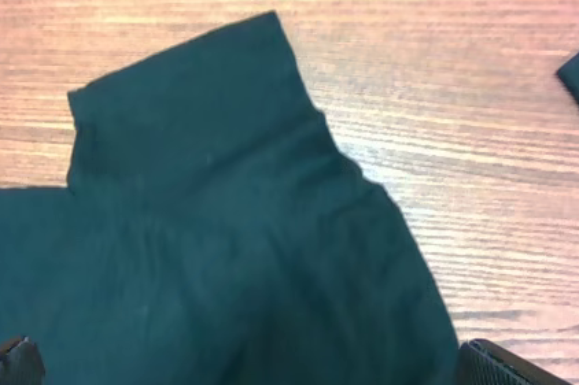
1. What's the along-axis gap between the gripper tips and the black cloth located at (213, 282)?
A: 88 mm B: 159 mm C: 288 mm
B
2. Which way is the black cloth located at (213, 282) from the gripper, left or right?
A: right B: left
B
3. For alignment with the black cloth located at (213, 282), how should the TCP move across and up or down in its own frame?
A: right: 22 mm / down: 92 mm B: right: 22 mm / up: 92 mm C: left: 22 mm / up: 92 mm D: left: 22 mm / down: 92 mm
D
